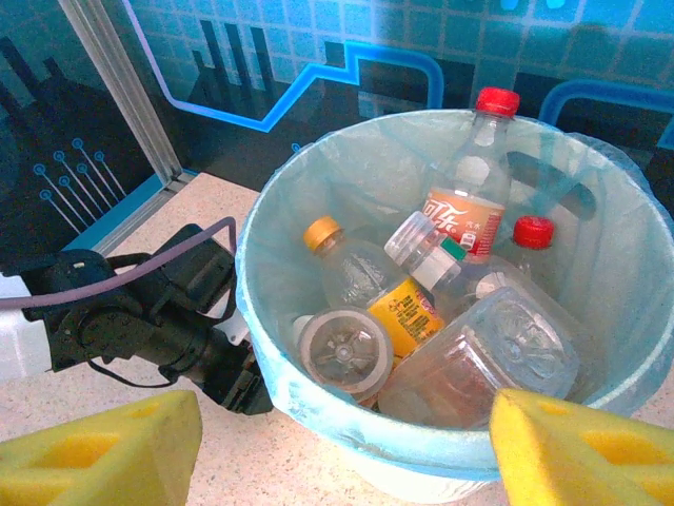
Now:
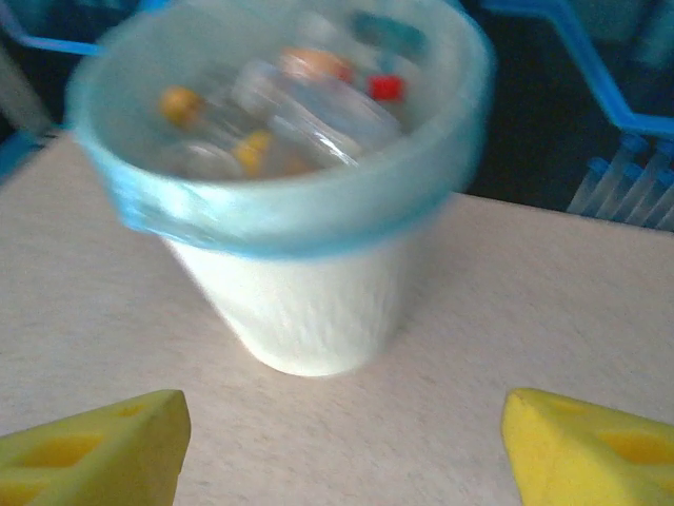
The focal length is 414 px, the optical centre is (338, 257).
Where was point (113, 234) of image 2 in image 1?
hidden
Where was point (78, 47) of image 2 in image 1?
[217, 114]
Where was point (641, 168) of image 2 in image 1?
out of view
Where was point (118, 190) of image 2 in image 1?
[273, 371]
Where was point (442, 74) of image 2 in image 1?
[616, 251]
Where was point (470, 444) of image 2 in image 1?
out of view
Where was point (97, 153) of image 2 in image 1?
[258, 332]
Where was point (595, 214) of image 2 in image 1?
out of view
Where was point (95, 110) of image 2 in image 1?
[253, 262]
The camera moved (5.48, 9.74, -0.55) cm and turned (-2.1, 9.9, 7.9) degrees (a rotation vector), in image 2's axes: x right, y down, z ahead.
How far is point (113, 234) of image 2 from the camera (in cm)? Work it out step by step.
Same point in image 1: hidden, so can't triangulate
Depth ≈ 58.2 cm
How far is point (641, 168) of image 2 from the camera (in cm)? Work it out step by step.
Same point in image 1: out of view, so can't triangulate
Depth ≈ 48.0 cm
